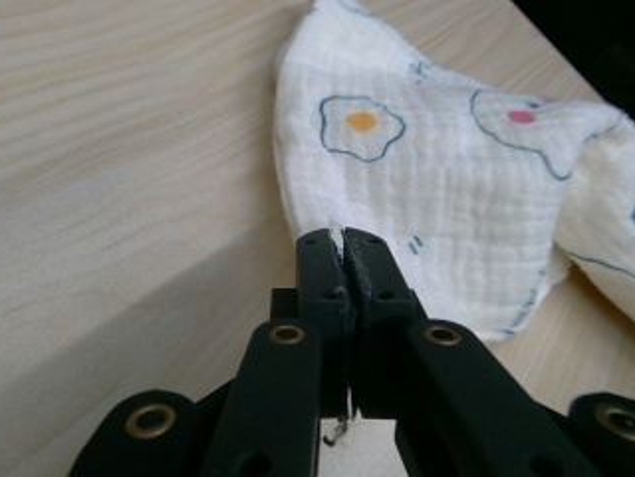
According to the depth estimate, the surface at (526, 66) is 28 centimetres from the camera.
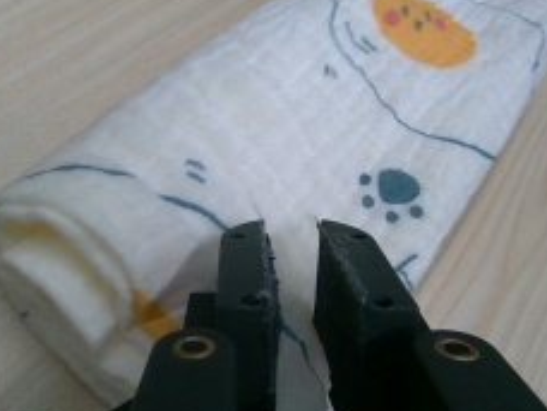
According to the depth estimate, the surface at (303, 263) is 10 centimetres from the camera.
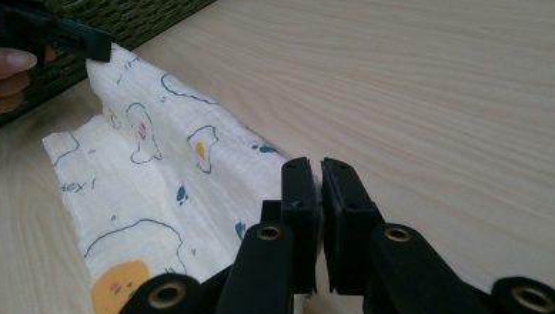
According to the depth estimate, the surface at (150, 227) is 21 centimetres from the camera.
